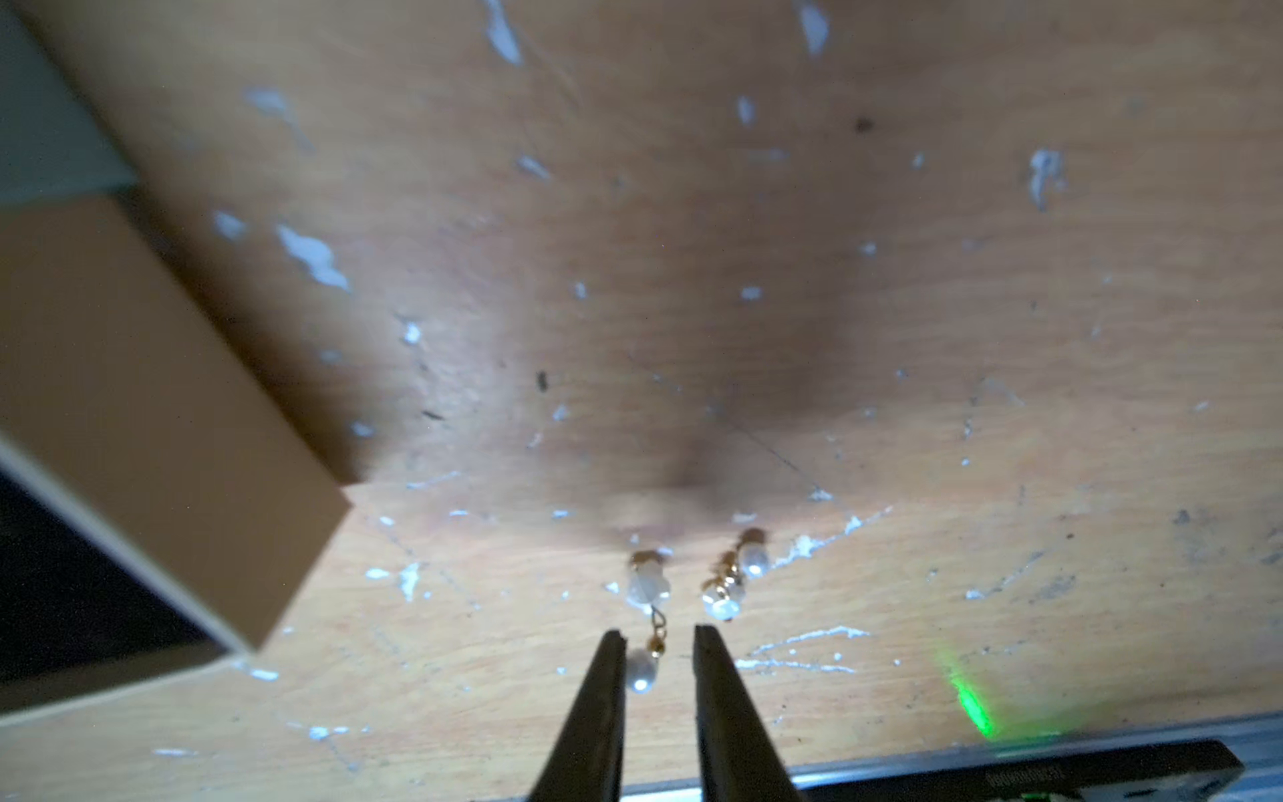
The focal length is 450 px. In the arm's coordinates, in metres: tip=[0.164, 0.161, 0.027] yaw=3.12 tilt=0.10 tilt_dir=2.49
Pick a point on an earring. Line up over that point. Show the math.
Earring: pixel (746, 563)
Where the gripper would land: (657, 567)
Error right in the picture ≈ 0.022 m
Error up in the picture ≈ 0.001 m
Picture right, in the arm's axes = (cos(yaw), sin(yaw)) = (cos(3.12), sin(3.12)) = (-1.000, 0.022)
Picture up, in the arm's axes = (-sin(yaw), cos(yaw)) = (-0.022, -1.000)
Move = error right × picture right + error up × picture up = 0.022 × (-1.000, 0.022) + 0.001 × (-0.022, -1.000) = (-0.022, -0.001) m
Goal = tip + move = (0.164, 0.161) + (-0.022, -0.001) = (0.142, 0.160) m
Distance to move = √((-0.022)² + (-0.001)²) = 0.022 m
Already lined up (within 0.02 m)? 0.022 ≥ 0.02, so no
